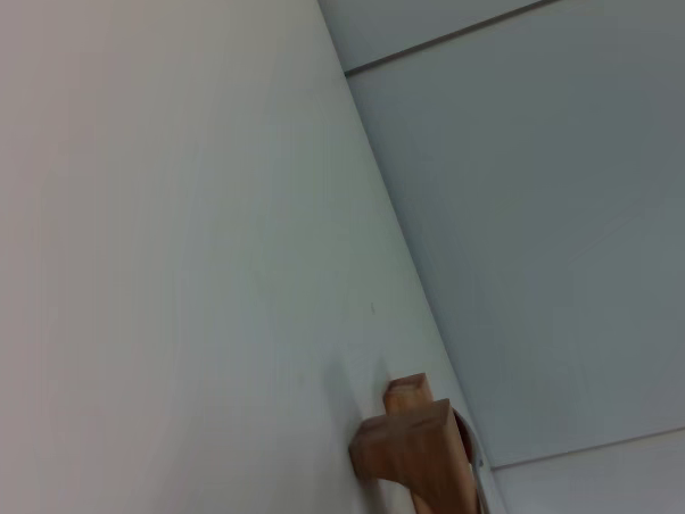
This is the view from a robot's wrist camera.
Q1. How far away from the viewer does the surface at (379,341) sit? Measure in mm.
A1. 295 mm

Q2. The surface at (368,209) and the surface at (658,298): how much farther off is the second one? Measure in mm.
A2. 153 mm

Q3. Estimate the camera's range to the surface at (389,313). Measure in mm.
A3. 348 mm

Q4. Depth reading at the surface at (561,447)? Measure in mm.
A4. 629 mm

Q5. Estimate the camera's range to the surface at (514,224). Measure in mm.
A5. 515 mm

